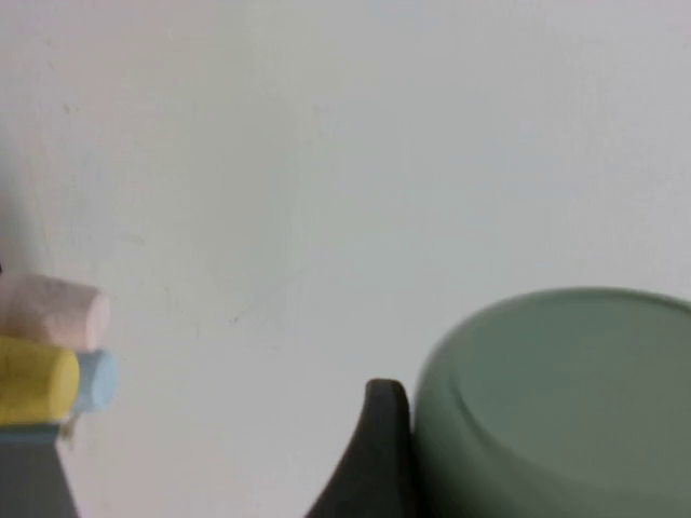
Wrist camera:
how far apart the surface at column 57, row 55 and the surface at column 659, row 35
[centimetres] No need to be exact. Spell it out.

fifty-five centimetres

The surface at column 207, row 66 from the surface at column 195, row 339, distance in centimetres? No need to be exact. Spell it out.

thirty-two centimetres

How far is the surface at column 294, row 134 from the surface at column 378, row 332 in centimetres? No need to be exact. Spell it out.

twenty-five centimetres

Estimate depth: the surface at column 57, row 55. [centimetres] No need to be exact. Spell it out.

sixty-two centimetres

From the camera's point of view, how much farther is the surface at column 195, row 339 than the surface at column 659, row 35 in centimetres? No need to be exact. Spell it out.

nineteen centimetres

